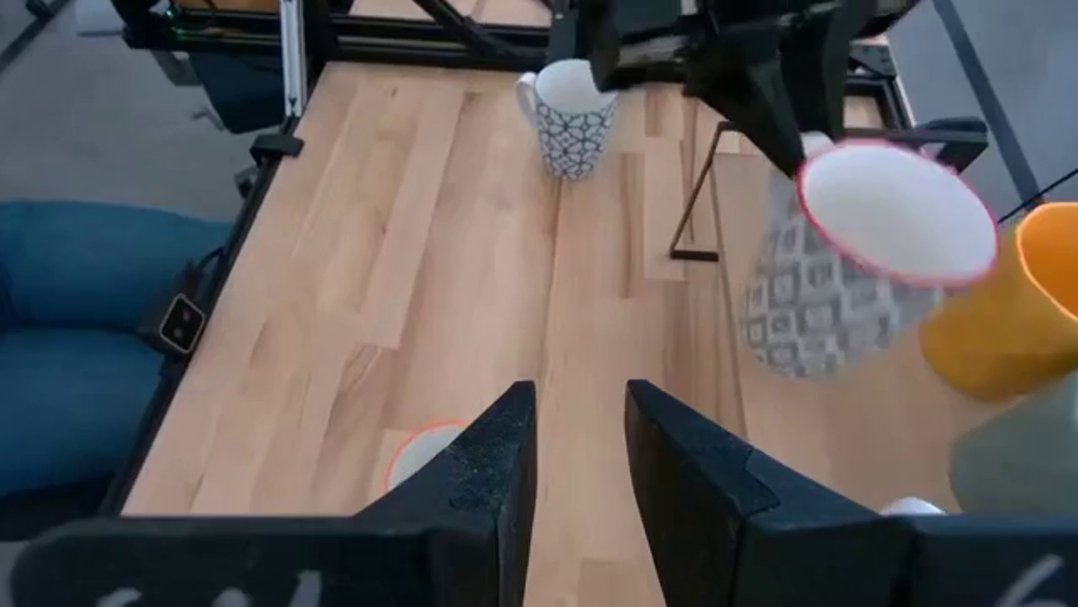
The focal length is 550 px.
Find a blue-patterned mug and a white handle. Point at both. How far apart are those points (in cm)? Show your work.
Blue-patterned mug: pixel (566, 108), depth: about 58.3 cm
White handle: pixel (526, 83), depth: about 56.9 cm
Gap across the image: about 4.8 cm
Depth gap = 58.3 - 56.9 = 1.4 cm
Straight-line distance = sqrt(gap across the image^2 + depth gap^2) = sqrt(4.8^2 + 1.4^2) = 5.0 cm
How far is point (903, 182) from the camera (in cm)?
23.7
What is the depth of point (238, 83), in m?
1.068
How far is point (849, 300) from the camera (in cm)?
23.5
